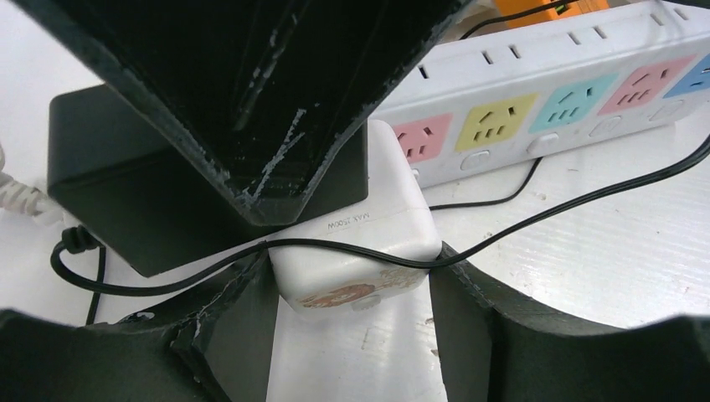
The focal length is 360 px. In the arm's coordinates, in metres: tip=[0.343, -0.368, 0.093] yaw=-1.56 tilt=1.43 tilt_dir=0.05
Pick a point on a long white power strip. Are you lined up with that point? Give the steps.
Long white power strip: at (516, 95)
Spot straight below the gripper: (354, 242)
Gap right in the picture: about 0.077 m
Gap up in the picture: about 0.064 m
Picture right, in the arm's axes = (cos(yaw), sin(yaw)) = (cos(-1.56), sin(-1.56)) = (0.011, -1.000)
Picture up, in the arm's axes = (-sin(yaw), cos(yaw)) = (1.000, 0.011)
Move = gap right * picture right + gap up * picture up = 0.077 * (0.011, -1.000) + 0.064 * (1.000, 0.011) = (0.065, -0.076) m
Target = tip + move = (0.343, -0.368) + (0.065, -0.076) = (0.408, -0.444) m
Length of the move = sqrt(0.065^2 + (-0.076)^2) = 0.100 m
Lined up (within 0.02 m)? 0.100 >= 0.02, so no
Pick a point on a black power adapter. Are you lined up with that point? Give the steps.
Black power adapter: at (124, 182)
Spot straight below the gripper: (354, 242)
Gap right in the picture: about -0.036 m
Gap up in the picture: about -0.017 m, after correcting for the viewing angle (in raw pixels, the point is above the landing spot)
Picture right, in the arm's axes = (cos(yaw), sin(yaw)) = (cos(-1.56), sin(-1.56)) = (0.011, -1.000)
Picture up, in the arm's axes = (-sin(yaw), cos(yaw)) = (1.000, 0.011)
Move = gap right * picture right + gap up * picture up = -0.036 * (0.011, -1.000) + (-0.017) * (1.000, 0.011) = (-0.017, 0.036) m
Target = tip + move = (0.343, -0.368) + (-0.017, 0.036) = (0.326, -0.332) m
Length of the move = sqrt((-0.017)^2 + 0.036^2) = 0.040 m
Lined up (within 0.02 m)? 0.040 >= 0.02, so no
